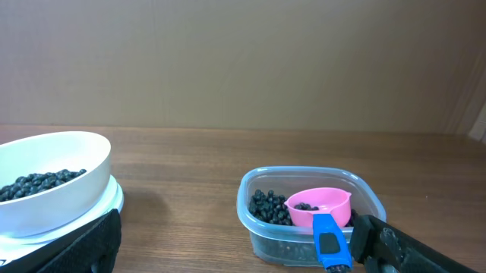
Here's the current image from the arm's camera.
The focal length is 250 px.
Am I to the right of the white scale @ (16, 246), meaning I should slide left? Yes
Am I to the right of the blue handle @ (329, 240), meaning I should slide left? No
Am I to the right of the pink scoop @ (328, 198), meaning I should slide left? No
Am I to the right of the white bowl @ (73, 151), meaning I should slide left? Yes
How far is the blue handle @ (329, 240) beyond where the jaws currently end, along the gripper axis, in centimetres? 7.9
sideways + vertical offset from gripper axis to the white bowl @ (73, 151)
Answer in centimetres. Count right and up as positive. (-25.8, -10.5)
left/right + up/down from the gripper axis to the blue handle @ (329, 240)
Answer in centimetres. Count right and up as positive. (7.5, -9.3)
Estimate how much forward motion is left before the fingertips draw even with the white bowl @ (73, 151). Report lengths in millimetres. 256
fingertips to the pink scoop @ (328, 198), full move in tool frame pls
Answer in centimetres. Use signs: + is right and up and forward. (11.4, -13.7, 18.8)
